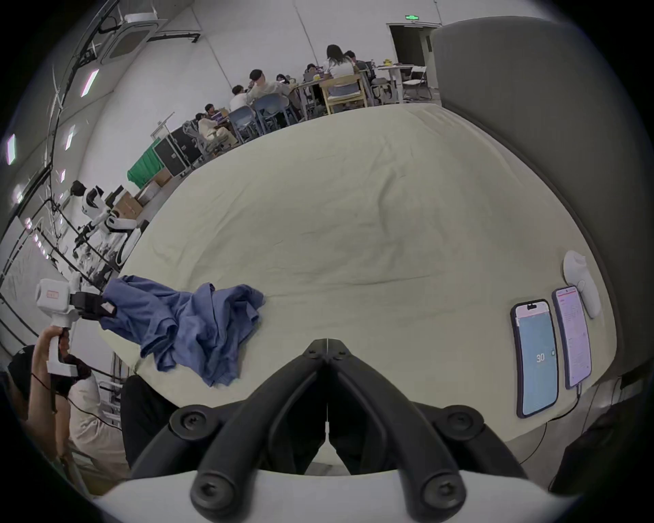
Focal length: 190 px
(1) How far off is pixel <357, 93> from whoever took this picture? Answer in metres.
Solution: 1.93 meters
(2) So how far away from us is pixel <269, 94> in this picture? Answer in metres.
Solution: 2.05 meters
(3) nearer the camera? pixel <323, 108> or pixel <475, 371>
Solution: Pixel <475, 371>
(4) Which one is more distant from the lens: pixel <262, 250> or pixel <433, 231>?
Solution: Pixel <262, 250>
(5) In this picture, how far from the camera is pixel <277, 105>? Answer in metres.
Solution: 2.29 meters
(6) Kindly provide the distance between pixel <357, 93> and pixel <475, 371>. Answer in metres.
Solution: 2.96 meters
